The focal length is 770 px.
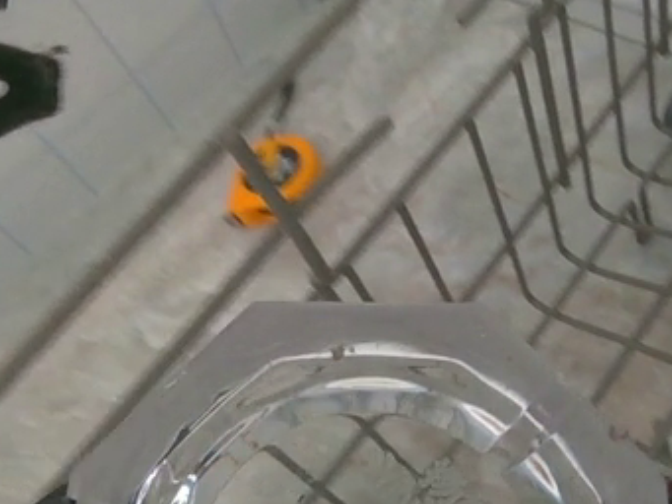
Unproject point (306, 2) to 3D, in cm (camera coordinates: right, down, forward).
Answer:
(-2.6, -22.4, 68.9)

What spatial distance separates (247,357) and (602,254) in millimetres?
336

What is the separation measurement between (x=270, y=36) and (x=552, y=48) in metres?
0.27

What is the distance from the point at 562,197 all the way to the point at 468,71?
0.13m

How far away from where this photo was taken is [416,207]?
46.4 centimetres

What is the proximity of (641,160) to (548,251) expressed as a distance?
0.253 ft

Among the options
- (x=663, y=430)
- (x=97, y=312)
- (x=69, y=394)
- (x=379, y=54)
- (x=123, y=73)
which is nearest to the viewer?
(x=663, y=430)

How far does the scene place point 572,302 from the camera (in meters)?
0.39

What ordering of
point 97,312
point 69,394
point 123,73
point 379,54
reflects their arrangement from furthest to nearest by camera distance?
point 123,73 > point 379,54 > point 97,312 > point 69,394

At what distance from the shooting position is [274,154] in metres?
0.51

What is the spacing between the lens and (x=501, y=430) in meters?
0.10

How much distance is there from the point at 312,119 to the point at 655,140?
0.751 feet

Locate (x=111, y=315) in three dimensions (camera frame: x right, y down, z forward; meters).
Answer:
(-0.145, 0.041, 0.502)

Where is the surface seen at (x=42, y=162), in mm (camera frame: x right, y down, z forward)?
(-227, -69, 599)

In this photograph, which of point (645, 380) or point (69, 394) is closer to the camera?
point (645, 380)

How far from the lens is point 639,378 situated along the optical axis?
35.7 cm

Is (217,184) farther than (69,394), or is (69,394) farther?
(217,184)

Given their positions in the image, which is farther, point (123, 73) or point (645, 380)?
point (123, 73)

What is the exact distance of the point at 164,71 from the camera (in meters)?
0.63

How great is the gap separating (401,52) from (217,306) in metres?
0.39

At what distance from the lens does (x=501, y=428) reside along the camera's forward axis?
10.0 cm

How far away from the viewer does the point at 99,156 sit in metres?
0.63

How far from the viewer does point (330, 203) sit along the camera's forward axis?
1.611 ft
